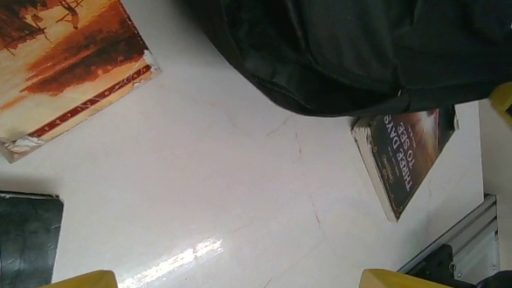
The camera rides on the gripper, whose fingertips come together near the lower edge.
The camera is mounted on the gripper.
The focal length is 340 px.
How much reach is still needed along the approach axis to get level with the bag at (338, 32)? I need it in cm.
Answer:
18.5cm.
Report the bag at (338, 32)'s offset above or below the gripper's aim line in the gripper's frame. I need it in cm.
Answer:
Up 4.8cm.
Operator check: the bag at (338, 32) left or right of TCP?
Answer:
Right.
